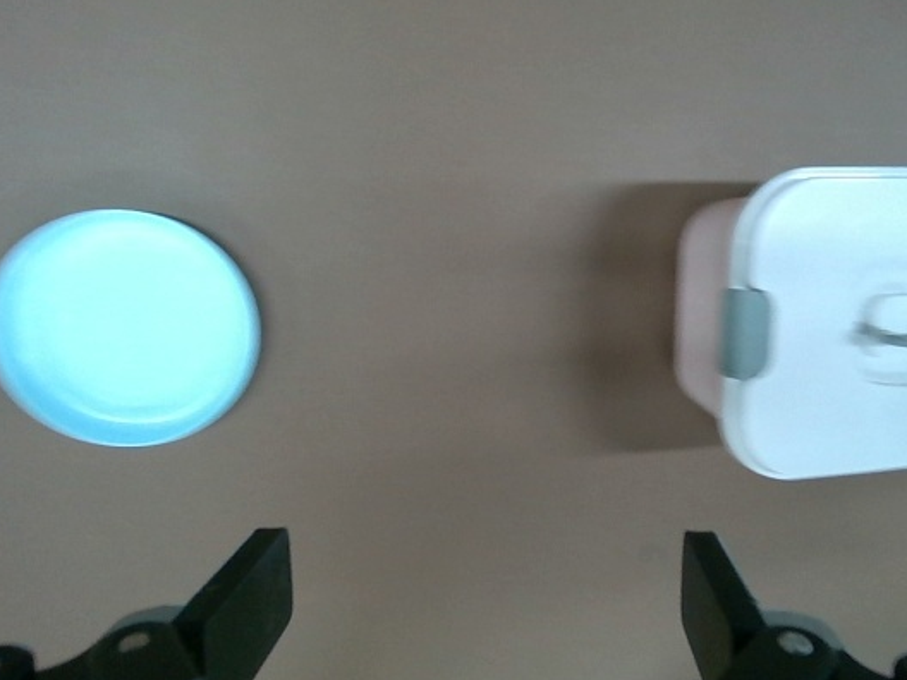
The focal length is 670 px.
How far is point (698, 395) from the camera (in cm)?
60.5
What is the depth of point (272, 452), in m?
0.568
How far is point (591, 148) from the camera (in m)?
0.588
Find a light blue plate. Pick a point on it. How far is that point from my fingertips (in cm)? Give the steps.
Where the fingertips would meet: pixel (485, 568), depth ≈ 16.4 cm
Light blue plate: pixel (119, 318), depth ≈ 51.8 cm
Forward = object depth - fingertip depth = 51.8 - 16.4 = 35.4 cm
Right of the fingertips ≈ -31.0 cm
Down from the fingertips ≈ -6.1 cm
Total distance = √(forward² + right² + down²) = √(35.4² + (-31.0)² + (-6.1)²) = 47.4 cm
